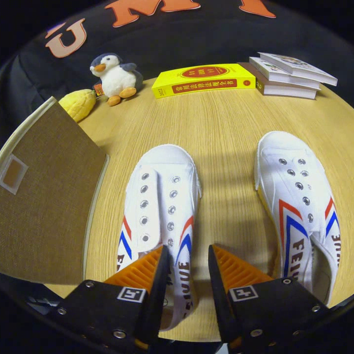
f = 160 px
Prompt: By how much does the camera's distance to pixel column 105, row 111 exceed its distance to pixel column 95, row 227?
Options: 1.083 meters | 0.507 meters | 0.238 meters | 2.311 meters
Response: 0.238 meters

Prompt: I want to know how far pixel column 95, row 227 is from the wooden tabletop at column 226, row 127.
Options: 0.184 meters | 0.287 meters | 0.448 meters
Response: 0.287 meters

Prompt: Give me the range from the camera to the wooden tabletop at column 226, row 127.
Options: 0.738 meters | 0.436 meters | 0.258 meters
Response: 0.258 meters

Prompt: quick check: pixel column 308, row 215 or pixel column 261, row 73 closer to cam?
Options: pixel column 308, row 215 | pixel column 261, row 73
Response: pixel column 308, row 215

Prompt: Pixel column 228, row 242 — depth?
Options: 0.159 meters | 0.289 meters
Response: 0.159 meters

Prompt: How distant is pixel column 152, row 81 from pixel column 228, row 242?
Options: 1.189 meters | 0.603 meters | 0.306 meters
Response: 0.603 meters

